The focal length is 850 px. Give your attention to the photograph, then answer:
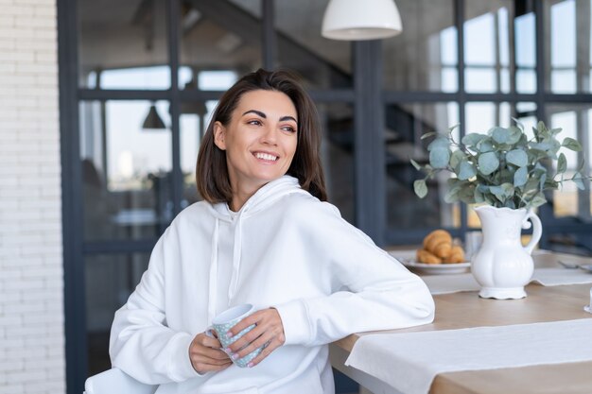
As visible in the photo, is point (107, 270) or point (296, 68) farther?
point (296, 68)

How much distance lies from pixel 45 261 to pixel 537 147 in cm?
314

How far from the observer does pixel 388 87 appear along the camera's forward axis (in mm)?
8141

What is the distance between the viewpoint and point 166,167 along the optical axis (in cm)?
532

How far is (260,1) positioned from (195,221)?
3156mm

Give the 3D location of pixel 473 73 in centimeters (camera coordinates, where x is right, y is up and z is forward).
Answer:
(132, 92, 629)

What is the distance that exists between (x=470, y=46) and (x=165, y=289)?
185 inches

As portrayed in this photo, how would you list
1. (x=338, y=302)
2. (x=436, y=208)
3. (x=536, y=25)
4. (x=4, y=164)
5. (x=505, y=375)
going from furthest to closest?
(x=436, y=208) > (x=536, y=25) > (x=4, y=164) > (x=338, y=302) > (x=505, y=375)

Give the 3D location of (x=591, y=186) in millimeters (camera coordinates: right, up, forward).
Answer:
(1997, 70, 5730)

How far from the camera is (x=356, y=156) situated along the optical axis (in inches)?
201

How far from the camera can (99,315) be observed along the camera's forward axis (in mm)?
5293

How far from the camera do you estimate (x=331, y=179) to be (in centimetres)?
827

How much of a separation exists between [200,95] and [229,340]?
3.41 m

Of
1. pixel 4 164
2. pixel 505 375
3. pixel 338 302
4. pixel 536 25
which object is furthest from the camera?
pixel 536 25

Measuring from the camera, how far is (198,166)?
224 cm

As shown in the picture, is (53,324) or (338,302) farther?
(53,324)

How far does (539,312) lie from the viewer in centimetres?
204

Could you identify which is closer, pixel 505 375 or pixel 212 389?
pixel 505 375

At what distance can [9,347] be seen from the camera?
4562mm

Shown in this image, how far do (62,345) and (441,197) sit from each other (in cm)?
395

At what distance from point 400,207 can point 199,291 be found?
5.95m

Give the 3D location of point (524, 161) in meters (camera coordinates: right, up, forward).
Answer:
(0.59, 0.09, 2.20)

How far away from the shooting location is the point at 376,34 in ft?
11.1
